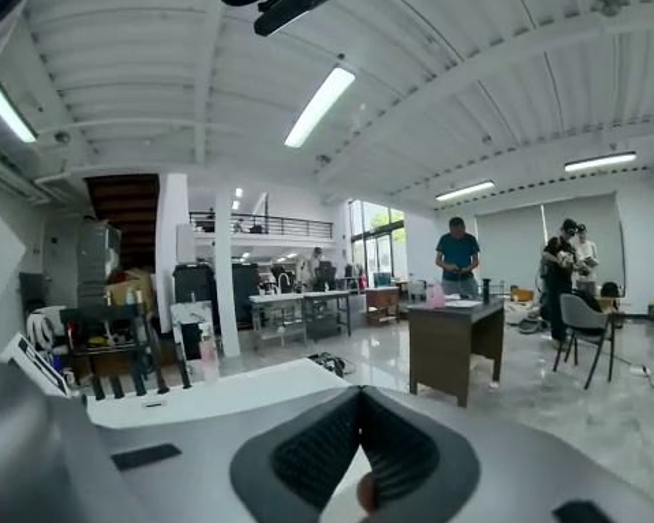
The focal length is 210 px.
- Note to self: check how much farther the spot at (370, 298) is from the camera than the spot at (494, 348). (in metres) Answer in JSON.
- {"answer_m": 2.92}
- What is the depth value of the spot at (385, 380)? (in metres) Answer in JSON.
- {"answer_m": 1.80}
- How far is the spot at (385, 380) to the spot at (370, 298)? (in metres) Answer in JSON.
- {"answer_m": 2.55}
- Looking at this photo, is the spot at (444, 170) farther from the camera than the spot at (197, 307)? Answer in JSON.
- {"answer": true}
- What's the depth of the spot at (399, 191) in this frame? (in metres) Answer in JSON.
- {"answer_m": 4.63}
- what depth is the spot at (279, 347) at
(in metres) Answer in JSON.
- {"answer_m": 3.17}
